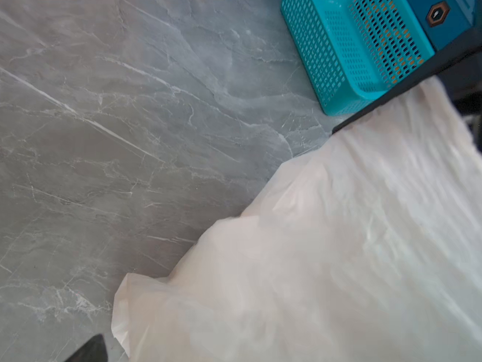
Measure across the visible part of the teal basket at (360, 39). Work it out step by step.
True size ≈ 25.4 cm
Opposite edges: (302, 59), (412, 12)
Size in the image = √((412 - 302)² + (59 - 12)²) = 120 px
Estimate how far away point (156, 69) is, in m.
0.440
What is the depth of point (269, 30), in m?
0.546
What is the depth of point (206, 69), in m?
0.471
